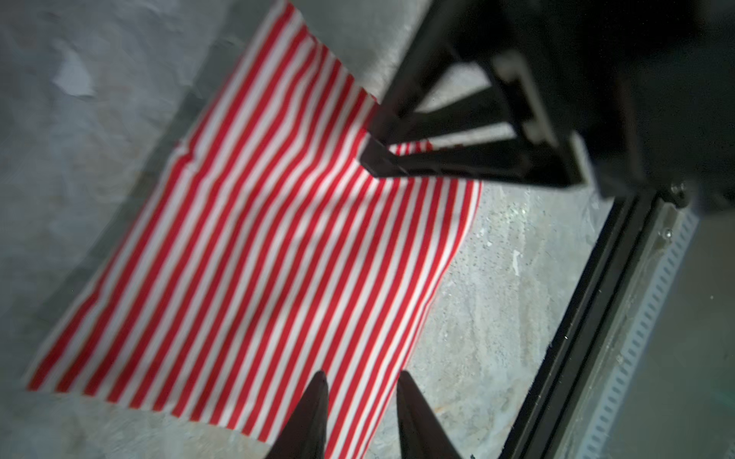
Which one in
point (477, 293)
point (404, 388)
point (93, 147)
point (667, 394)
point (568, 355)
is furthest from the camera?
point (667, 394)

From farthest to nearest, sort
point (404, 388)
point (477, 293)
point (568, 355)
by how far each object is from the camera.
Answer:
point (568, 355), point (477, 293), point (404, 388)

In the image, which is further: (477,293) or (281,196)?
(477,293)

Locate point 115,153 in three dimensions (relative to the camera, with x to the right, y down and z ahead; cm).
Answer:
(-13.6, -4.1, 14.1)

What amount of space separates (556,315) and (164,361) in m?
0.319

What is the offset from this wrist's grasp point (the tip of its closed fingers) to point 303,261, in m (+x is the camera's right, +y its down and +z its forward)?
(-0.038, -0.033, 0.069)

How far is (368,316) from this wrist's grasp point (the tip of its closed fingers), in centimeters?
8.6

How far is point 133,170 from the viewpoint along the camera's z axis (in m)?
0.143

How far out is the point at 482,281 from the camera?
220mm

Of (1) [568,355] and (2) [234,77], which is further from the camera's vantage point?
(1) [568,355]

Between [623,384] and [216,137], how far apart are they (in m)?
0.446

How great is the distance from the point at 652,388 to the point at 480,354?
0.845 feet

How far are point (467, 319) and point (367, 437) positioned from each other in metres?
0.117

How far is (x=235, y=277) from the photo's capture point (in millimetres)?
153

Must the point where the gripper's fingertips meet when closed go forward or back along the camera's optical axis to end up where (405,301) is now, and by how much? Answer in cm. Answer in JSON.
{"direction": "forward", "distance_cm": 9.4}

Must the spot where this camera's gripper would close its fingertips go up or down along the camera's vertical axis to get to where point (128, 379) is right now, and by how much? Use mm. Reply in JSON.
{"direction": "down", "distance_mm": 26}

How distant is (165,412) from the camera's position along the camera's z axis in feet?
0.493

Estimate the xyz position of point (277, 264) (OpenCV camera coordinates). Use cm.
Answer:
(-5.3, 1.9, 15.9)

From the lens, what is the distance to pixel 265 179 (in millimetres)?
151

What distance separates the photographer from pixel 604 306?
268mm

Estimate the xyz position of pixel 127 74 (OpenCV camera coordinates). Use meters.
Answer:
(-0.129, -0.081, 0.140)

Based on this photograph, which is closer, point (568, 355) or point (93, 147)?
point (93, 147)

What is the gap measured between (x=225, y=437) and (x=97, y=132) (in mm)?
189

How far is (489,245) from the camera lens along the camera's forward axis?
0.219 m

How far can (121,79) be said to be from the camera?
0.139 metres

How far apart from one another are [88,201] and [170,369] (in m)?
0.098

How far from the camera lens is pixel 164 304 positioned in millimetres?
144
